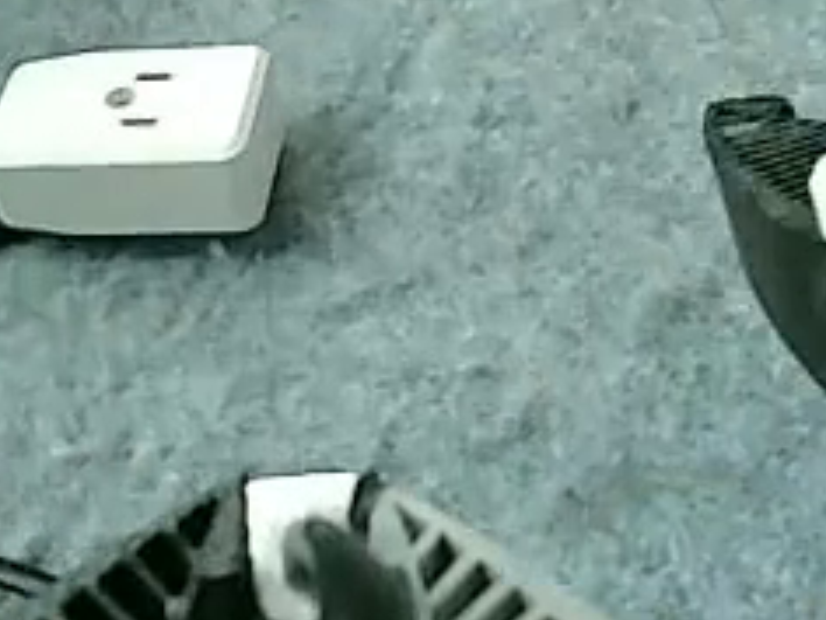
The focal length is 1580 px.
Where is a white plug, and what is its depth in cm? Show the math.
Location: (124, 138)
Opposite edges: (116, 49), (121, 231)
Size in the image = sqrt((121 - 116)^2 + (231 - 49)^2) = 182 px
Actual size ≈ 3.4 cm
Distance from the camera = focal length * actual size / size in the image = 1580 * 3.4 / 182 = 29.5 cm
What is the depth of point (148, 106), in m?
0.27
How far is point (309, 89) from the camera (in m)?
0.30
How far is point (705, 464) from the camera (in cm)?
25.1
